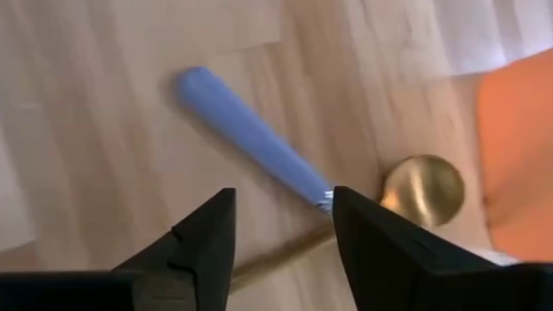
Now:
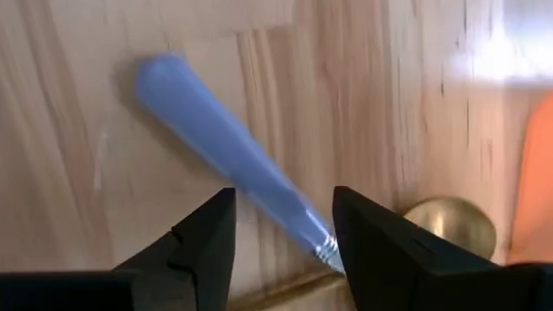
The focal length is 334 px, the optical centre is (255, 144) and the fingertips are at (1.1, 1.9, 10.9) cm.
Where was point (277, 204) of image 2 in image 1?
[287, 170]
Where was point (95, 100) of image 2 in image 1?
[149, 105]
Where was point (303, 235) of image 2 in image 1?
[310, 191]
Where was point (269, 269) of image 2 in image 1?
[287, 224]
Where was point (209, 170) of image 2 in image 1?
[234, 149]
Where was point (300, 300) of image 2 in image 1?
[317, 250]
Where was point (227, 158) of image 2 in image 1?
[246, 137]
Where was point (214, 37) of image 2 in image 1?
[228, 53]
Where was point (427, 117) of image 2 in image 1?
[393, 96]
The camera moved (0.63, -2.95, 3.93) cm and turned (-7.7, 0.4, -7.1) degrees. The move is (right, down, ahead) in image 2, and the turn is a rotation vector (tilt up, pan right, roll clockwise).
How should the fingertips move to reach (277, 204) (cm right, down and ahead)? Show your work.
In image 1: (287, 170)
Lens distortion: small
Corrected for the turn = (287, 170) rotated by (7.7, -0.4, 7.1) degrees = (284, 129)
Shift in y = 129 - 204 = -75 px
Pixels from centre = 129 - 144 = -15 px
Depth = (focal length * move down - pixels from centre * move ahead) / shift = (334 * (-2.95) - (-15) * 3.93) / (-75) = (-985.3 - (-58.95)) / (-75) = -926.35 / (-75) = 12.4 cm
Right of the camera = (x - centre x) * depth / focal length = (277 - 255) * 12.4 / 334 = 0.8 cm
Down from the camera = (y - centre y) * depth / focal length = (204 - 144) * 12.4 / 334 = 2.2 cm
Offset = (right, down, depth) - fingertips = (0.8, 2.2, 12.4) - (1.1, 1.9, 10.9) = (-0.3, 0.3, 1.5) cm
Between the fingers? maybe
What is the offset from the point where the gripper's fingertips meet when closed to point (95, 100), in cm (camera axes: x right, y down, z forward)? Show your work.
In image 1: (149, 105)
Lens distortion: small
Corrected for the turn = (149, 105) rotated by (7.7, -0.4, 7.1) degrees = (152, 45)
Shift in x = 152 - 95 = 57 px
Pixels from centre = 152 - 255 = -103 px
Depth = (focal length * move right - pixels from centre * move ahead) / shift = (334 * 0.63 - (-103) * 3.93) / 57 = (210.42 - (-404.79)) / 57 = 615.21 / 57 = 10.8 cm
Right of the camera = (x - centre x) * depth / focal length = (95 - 255) * 10.8 / 334 = -5.2 cm
Down from the camera = (y - centre y) * depth / focal length = (100 - 144) * 10.8 / 334 = -1.4 cm
Offset = (right, down, depth) - fingertips = (-5.2, -1.4, 10.8) - (1.1, 1.9, 10.9) = (-6.3, -3.3, -0.1) cm
Between the fingers? no
